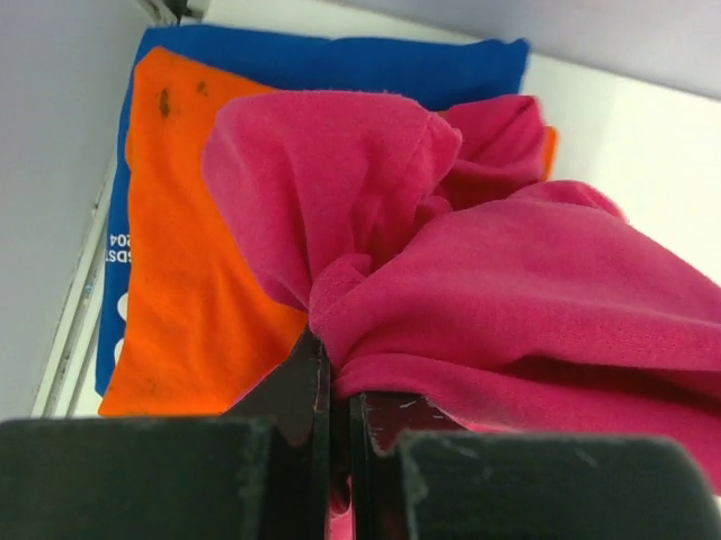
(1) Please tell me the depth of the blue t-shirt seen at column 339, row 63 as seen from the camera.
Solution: 283 mm.
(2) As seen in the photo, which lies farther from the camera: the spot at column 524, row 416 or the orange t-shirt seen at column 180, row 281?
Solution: The orange t-shirt seen at column 180, row 281.
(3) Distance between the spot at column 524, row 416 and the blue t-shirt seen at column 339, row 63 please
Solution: 242 mm.
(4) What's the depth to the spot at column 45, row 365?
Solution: 385 mm.
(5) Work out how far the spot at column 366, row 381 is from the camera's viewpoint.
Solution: 94 mm.
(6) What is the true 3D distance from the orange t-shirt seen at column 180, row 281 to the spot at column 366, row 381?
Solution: 191 mm.
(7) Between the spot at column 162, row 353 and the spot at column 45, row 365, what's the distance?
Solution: 197 mm.
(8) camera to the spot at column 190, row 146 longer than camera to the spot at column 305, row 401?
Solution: Yes.
